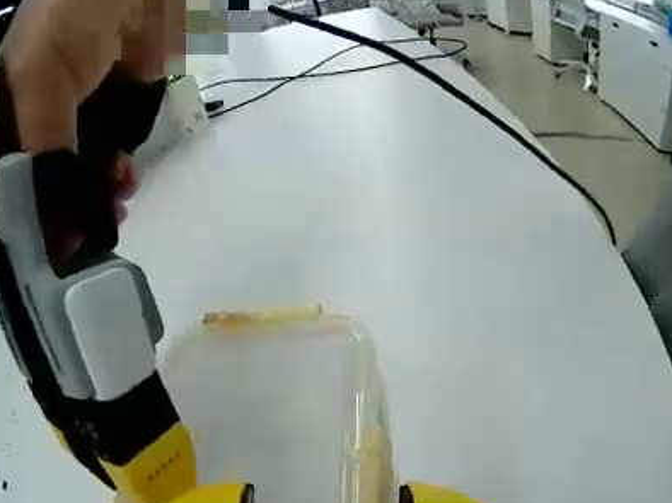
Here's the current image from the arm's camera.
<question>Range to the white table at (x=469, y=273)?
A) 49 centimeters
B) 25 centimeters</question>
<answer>B</answer>
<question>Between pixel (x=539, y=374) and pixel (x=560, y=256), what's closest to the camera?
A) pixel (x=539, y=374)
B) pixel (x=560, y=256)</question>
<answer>A</answer>
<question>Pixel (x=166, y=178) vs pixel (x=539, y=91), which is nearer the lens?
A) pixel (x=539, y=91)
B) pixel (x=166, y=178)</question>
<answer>B</answer>
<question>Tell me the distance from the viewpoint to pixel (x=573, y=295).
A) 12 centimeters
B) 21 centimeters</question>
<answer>B</answer>
